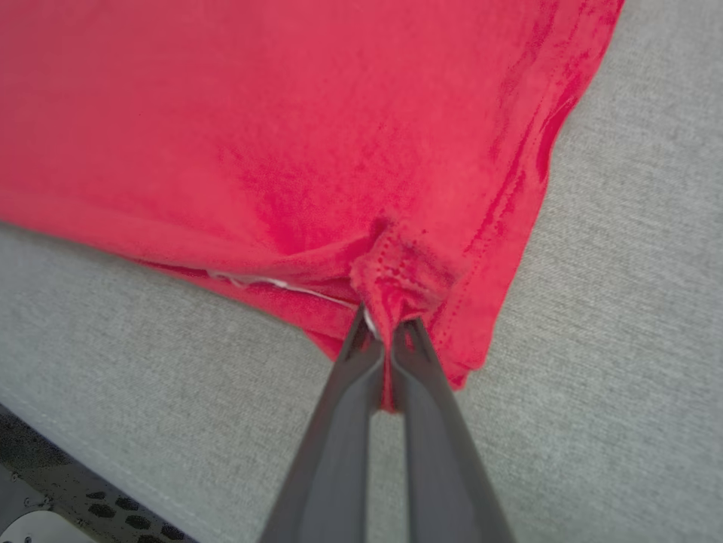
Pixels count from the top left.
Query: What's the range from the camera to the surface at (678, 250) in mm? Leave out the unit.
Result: 122
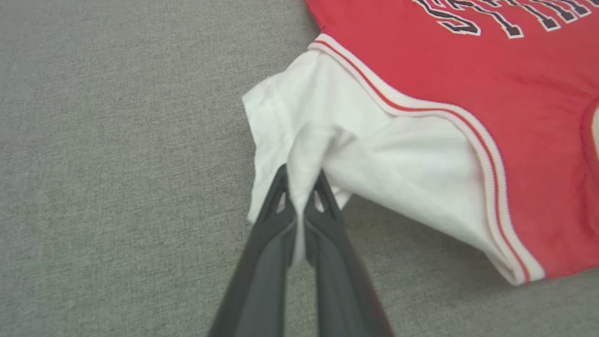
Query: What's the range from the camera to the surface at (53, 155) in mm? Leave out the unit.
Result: 168
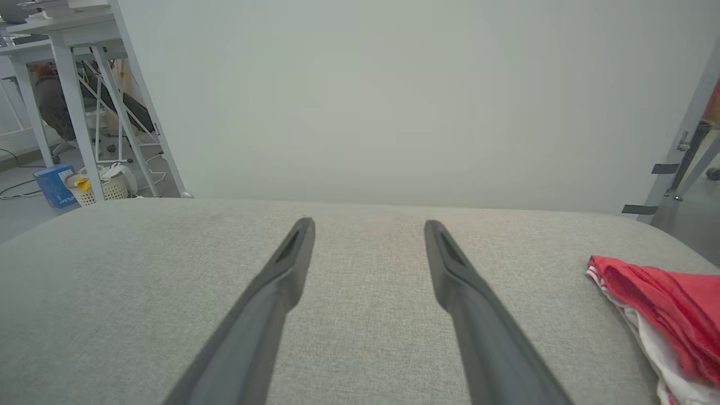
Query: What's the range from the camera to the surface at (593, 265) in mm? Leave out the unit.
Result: 285
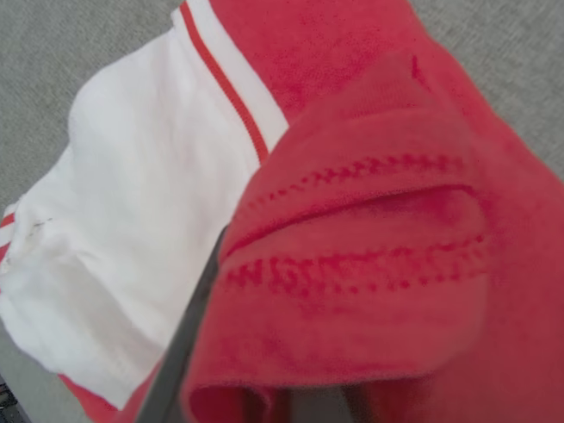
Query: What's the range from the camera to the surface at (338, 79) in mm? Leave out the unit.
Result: 113
